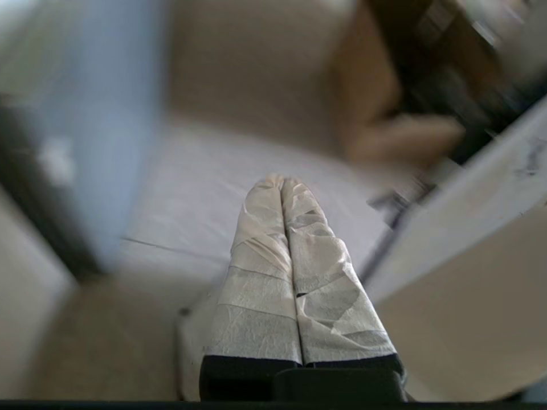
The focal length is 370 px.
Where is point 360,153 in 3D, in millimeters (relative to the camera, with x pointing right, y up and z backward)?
(339, 204, -1507)

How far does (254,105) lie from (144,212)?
64.4 centimetres

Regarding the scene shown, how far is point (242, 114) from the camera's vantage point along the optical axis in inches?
59.05

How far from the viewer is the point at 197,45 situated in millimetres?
1576

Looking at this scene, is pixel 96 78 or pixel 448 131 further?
pixel 448 131

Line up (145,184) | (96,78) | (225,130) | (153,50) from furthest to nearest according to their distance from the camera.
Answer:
(225,130) > (145,184) > (153,50) > (96,78)

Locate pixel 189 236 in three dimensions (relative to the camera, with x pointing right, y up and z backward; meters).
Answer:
(-0.278, -0.103, -1.221)

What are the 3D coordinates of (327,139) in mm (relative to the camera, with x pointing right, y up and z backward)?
(221, 275, -1584)

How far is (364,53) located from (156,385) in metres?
1.21

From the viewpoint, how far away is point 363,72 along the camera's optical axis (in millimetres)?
1306

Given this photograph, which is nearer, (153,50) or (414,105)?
(153,50)

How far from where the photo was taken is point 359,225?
1.46m

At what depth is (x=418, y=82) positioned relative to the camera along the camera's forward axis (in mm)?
1473

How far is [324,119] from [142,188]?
823 millimetres

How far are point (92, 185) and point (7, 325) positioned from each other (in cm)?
28.3

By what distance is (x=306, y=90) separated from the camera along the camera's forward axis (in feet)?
5.46

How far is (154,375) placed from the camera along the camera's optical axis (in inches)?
39.61

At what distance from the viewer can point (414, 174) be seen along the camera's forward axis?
165.5cm

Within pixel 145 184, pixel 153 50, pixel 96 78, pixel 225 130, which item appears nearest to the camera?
pixel 96 78

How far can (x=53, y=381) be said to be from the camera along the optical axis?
0.90 meters

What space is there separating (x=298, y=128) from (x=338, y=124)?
6.51 inches

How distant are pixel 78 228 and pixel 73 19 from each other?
0.35 metres

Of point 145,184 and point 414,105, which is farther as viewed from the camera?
point 414,105
